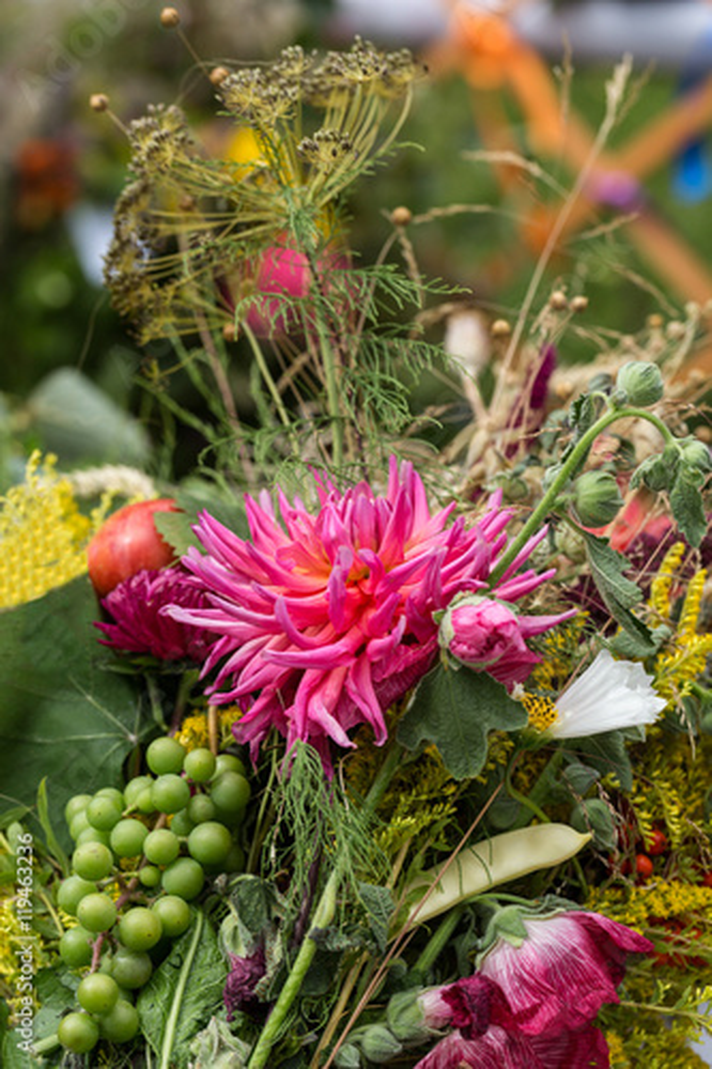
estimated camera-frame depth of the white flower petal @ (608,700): 57.9 cm
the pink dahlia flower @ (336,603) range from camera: 54.6 cm
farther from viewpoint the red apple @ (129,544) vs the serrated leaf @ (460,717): the red apple
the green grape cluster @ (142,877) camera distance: 60.7 cm
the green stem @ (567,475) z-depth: 54.8 cm
